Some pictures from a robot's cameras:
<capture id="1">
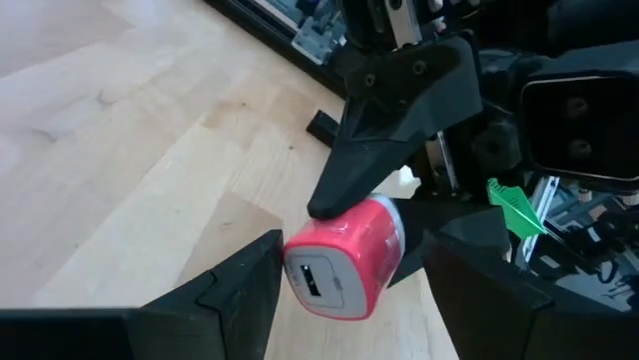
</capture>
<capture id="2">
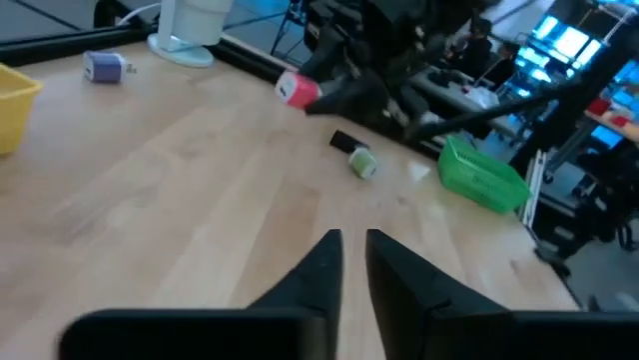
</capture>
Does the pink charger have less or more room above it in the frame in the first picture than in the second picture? more
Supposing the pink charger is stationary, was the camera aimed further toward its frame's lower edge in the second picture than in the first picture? yes
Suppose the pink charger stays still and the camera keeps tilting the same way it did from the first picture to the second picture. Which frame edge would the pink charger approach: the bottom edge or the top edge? the top edge
